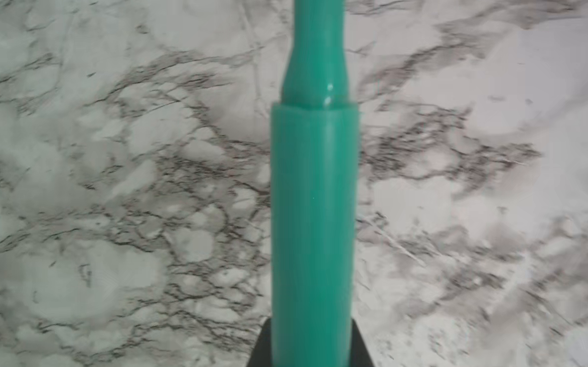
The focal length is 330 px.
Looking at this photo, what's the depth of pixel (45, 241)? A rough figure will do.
~10 inches
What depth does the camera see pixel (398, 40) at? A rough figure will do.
~10 inches
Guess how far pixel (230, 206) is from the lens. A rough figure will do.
~10 inches
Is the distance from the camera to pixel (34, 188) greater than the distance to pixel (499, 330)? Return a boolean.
true
